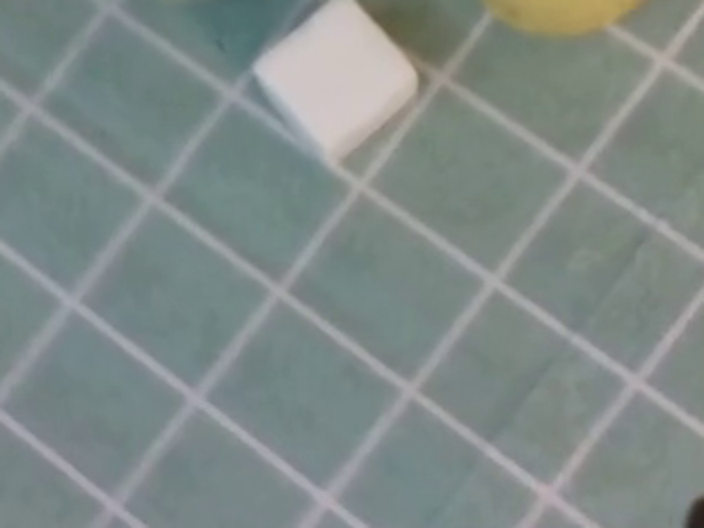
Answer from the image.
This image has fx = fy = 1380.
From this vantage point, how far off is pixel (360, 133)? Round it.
Maybe 40 centimeters.
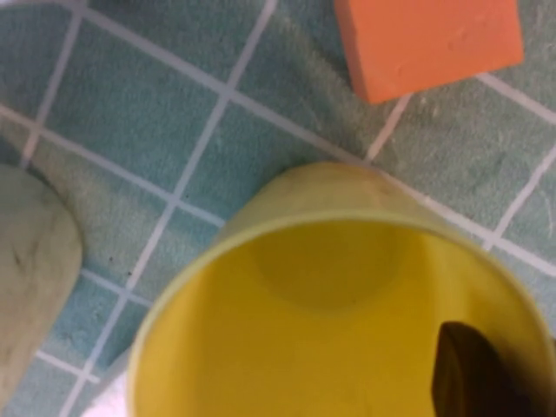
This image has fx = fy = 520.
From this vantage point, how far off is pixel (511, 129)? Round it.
Maybe 19 centimeters.
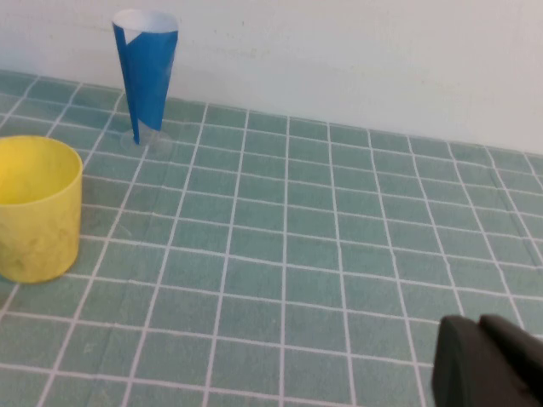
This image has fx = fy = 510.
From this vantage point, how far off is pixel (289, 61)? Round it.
Maybe 61 centimeters.
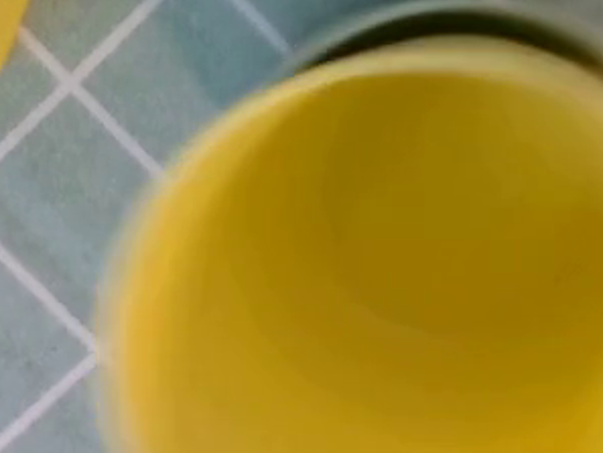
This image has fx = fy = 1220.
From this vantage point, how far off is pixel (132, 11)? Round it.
Maybe 28 centimeters.
